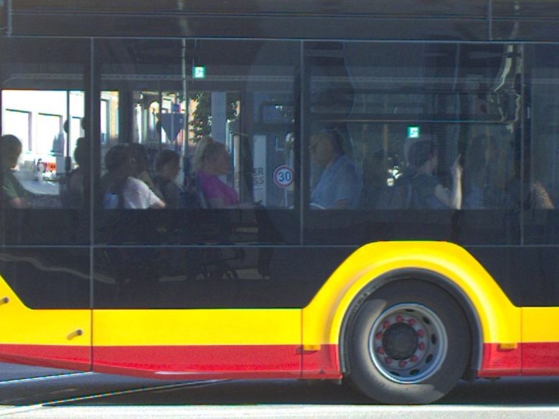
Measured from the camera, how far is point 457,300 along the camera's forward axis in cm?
1730

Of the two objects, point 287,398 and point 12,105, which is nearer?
point 12,105

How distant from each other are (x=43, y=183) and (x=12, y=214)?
319 mm

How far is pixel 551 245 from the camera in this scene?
1742 cm

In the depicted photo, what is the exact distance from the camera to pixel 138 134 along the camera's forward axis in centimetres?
1749

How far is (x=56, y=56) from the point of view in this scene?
660 inches

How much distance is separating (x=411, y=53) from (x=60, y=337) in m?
3.28

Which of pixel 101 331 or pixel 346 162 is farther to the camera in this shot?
pixel 346 162

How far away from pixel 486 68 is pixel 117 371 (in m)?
3.50

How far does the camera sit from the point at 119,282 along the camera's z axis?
1687 cm

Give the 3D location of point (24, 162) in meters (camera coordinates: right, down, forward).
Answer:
(-1.98, -0.36, 18.24)

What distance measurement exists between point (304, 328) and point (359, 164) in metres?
2.60

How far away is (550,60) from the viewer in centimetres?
1738

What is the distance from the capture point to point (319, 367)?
17.1 m

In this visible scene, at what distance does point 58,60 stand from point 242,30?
1351 millimetres

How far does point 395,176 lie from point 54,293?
2683mm

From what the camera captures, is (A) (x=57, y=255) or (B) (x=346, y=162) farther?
(B) (x=346, y=162)

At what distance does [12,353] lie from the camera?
1679cm

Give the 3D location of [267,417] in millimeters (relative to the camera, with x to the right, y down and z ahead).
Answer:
(-86, 1451, 16442)

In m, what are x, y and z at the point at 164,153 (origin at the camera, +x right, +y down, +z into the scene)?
(-0.86, -0.41, 17.59)

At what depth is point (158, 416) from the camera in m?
16.3
